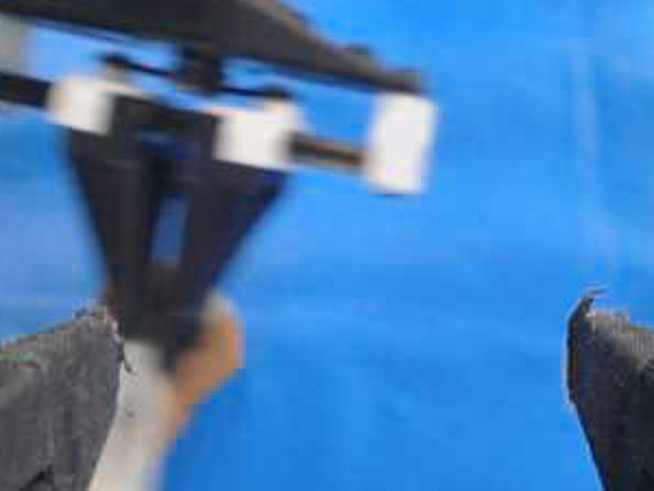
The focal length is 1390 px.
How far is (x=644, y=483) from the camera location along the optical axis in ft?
0.461

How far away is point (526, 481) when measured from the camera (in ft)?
1.462

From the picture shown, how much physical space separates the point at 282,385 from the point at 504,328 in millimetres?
84

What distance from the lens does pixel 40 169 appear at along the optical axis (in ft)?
1.822

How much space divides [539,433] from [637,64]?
0.225m

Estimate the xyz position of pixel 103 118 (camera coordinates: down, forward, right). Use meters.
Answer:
(-0.034, 0.371, -0.059)

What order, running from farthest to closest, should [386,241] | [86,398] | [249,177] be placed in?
1. [386,241]
2. [249,177]
3. [86,398]

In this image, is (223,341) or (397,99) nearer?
(397,99)

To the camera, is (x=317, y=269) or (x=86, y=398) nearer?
(x=86, y=398)

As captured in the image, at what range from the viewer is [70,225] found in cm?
53.1

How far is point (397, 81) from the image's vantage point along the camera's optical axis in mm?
376

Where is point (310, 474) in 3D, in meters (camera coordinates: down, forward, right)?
(0.074, 0.445, -0.005)

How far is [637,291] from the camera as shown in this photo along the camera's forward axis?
1.682 feet

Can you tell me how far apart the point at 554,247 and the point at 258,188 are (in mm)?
190

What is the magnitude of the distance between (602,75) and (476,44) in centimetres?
5.8

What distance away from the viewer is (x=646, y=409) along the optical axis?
0.135 meters

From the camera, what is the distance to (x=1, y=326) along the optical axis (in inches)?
19.31

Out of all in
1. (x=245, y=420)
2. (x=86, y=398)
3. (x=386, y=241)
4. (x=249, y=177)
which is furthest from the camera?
(x=386, y=241)

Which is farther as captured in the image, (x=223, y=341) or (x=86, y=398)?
(x=223, y=341)

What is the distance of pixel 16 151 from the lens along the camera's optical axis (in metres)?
0.563

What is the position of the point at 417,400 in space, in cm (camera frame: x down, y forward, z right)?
(5.3, 47.0, 3.1)

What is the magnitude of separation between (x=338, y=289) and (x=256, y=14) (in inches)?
6.27

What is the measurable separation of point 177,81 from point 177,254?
47mm
